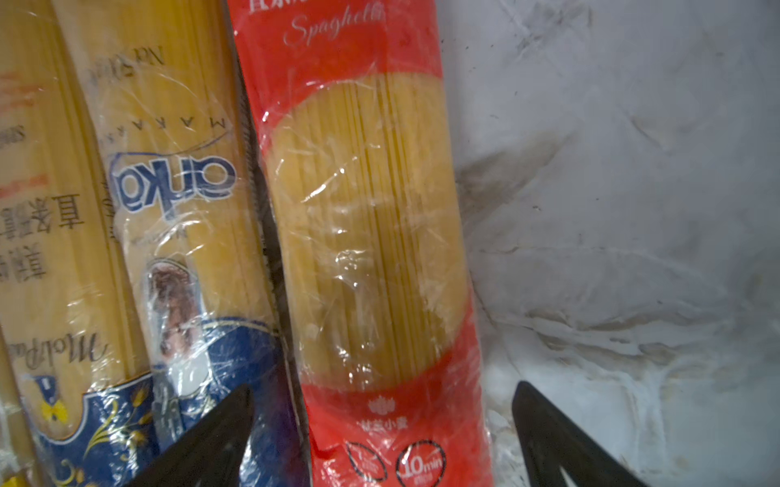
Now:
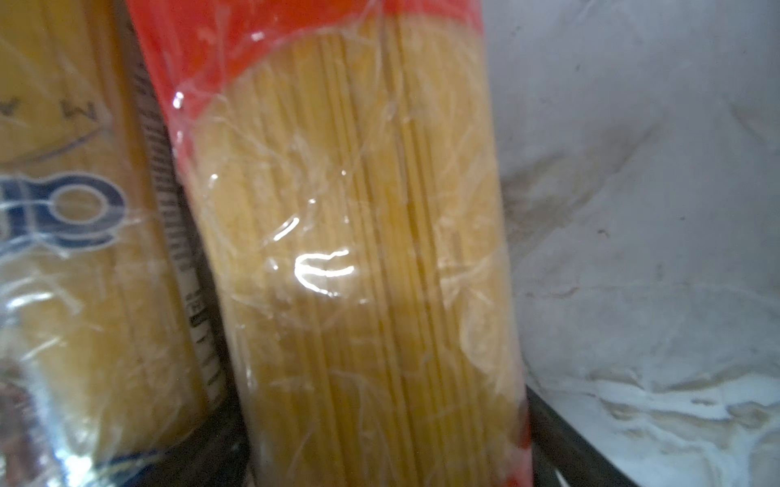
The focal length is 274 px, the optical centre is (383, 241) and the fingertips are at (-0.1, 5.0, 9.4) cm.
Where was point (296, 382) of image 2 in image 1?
[323, 288]
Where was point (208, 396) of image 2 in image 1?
[271, 299]
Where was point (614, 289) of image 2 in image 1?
[545, 250]
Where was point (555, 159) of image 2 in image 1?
[500, 155]
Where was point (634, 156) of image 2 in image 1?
[558, 154]
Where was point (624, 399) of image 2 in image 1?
[555, 333]
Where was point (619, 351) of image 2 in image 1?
[551, 296]
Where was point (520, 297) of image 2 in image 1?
[475, 252]
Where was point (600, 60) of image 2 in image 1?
[532, 88]
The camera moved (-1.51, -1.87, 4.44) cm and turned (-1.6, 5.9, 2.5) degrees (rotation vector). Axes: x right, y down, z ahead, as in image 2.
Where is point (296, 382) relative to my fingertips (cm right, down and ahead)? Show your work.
Match in image 1: (323, 288)
Lens distortion: small
With the camera's turn undone = (323, 288) rotated by (1.6, -5.9, -2.5) degrees = (295, 285)
Shift in y = 285 - 382 = -97 px
Pixels from centre = 285 - 241 = 44 px
Depth = (focal length × move down - pixels from centre × move ahead) / shift = (274 × (-1.87) - 44 × 4.44) / (-97) = (-512.38 - 195.36) / (-97) = -707.74 / (-97) = 7.3 cm
Right of the camera ≈ -2.3 cm
Down from the camera ≈ 3.5 cm
From the fingertips = (right, down, depth) - fingertips = (-2.3, 3.5, 7.3) - (-0.1, 5.0, 9.4) = (-2.2, -1.5, -2.1) cm
Would the fingertips close on that exact spot? no
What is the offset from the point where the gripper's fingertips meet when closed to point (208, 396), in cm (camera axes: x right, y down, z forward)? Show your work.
Match in image 1: (271, 299)
Lens distortion: small
With the camera's turn undone = (271, 299) rotated by (1.6, -5.9, -2.5) degrees = (240, 299)
Shift in y = 299 - 396 = -97 px
Pixels from centre = 299 - 241 = 58 px
Depth = (focal length × move down - pixels from centre × move ahead) / shift = (274 × (-1.87) - 58 × 4.44) / (-97) = (-512.38 - 257.52) / (-97) = -769.9 / (-97) = 7.9 cm
Right of the camera ≈ -5.1 cm
Down from the camera ≈ 4.2 cm
From the fingertips = (right, down, depth) - fingertips = (-5.1, 4.2, 7.9) - (-0.1, 5.0, 9.4) = (-5.0, -0.8, -1.5) cm
Would the fingertips close on that exact spot? maybe
